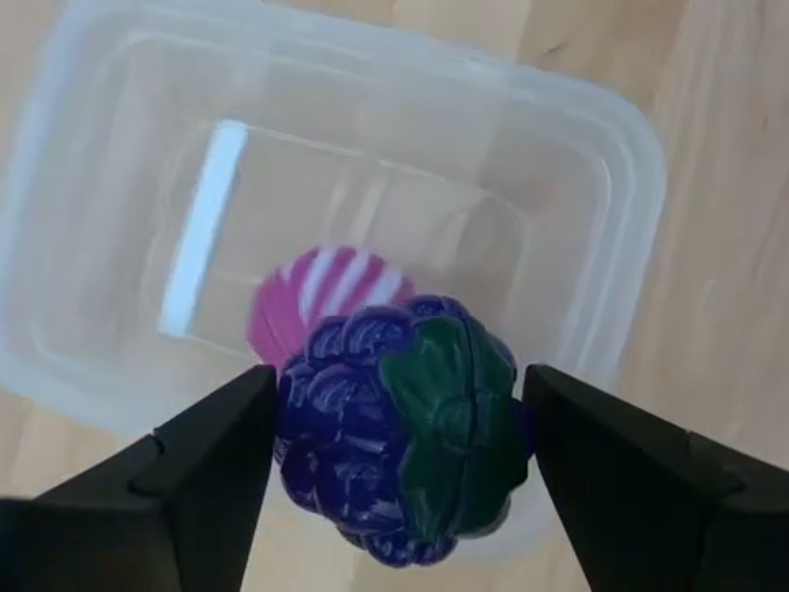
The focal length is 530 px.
**Question:** If the camera were rotated 180 degrees about its viewing axis, would the tupperware appear to the right of the gripper? Return JSON.
**Answer:** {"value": "yes"}

**Question:** Suppose this photo were printed on window glass so it reads correctly from indoors. Seen from indoors, is the dark blue-purple toy berry to the right or left of the tupperware? Return JSON.
**Answer:** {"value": "right"}

**Question:** Under the convention that brightness falls off with distance from the lens in a depth image, which object shows up more dimly, the dark blue-purple toy berry or the tupperware? Return JSON.
**Answer:** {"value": "the tupperware"}

